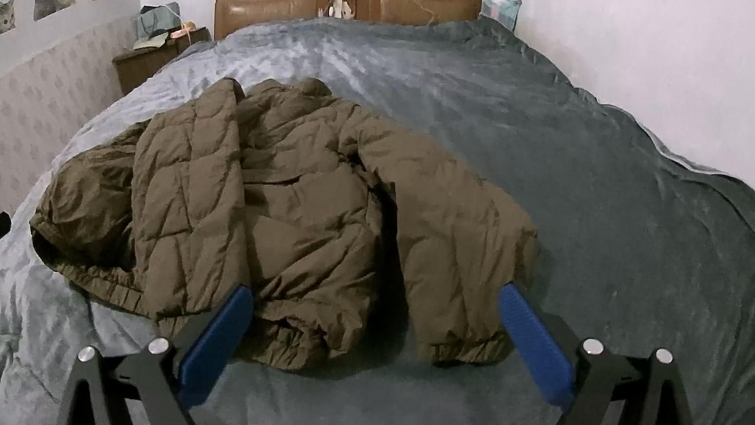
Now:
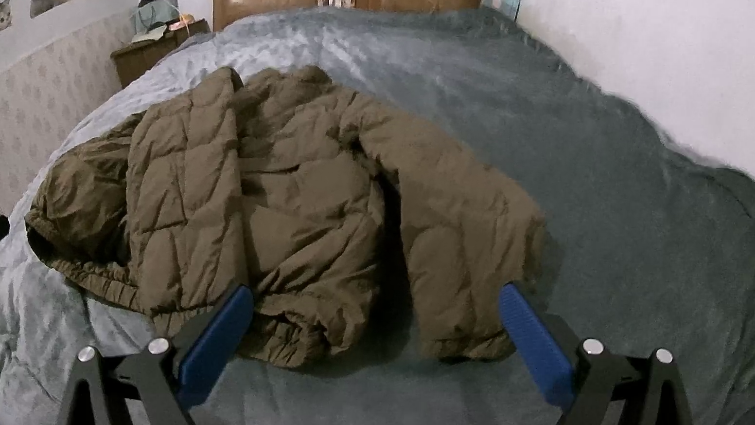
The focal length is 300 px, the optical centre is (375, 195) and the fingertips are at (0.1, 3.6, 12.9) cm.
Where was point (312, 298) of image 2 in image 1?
[312, 304]
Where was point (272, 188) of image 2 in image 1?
[274, 198]
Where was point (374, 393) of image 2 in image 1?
[373, 394]
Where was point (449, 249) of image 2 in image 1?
[443, 259]
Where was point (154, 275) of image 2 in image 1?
[159, 281]
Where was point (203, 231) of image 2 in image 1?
[208, 240]
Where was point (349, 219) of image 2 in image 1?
[348, 230]
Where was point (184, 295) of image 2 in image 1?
[189, 301]
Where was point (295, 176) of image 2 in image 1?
[295, 188]
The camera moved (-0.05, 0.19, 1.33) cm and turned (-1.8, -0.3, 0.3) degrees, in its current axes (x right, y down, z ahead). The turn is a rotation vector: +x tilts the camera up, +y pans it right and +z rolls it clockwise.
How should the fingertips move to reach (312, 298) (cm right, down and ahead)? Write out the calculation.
Match in image 1: (312, 304)
Lens distortion: small
With the camera's turn undone = (312, 304) rotated by (1.8, 0.3, -0.3) degrees = (315, 294)
Parallax in y = 294 - 298 = -4 px, too small to triangulate
Depth by eye ~ 22.2 cm
Right of the camera ~ -4.9 cm
Down from the camera ~ 8.1 cm
Offset = (right, down, depth) - fingertips = (-4.9, 8.1, 22.2) - (0.1, 3.6, 12.9) = (-5.0, 4.5, 9.3) cm
Would the fingertips close on that exact spot? no
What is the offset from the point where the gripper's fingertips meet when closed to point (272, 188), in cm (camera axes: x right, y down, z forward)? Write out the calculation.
Match in image 1: (274, 198)
Lens distortion: small
With the camera's turn undone = (274, 198) rotated by (1.8, 0.3, -0.3) degrees = (276, 189)
Parallax in x = 276 - 272 = 4 px, too small to triangulate
Depth by eye ~ 31.5 cm
Right of the camera ~ -11.2 cm
Down from the camera ~ -0.9 cm
Offset = (right, down, depth) - fingertips = (-11.2, -0.9, 31.5) - (0.1, 3.6, 12.9) = (-11.3, -4.5, 18.6) cm
Would the fingertips close on that exact spot? no
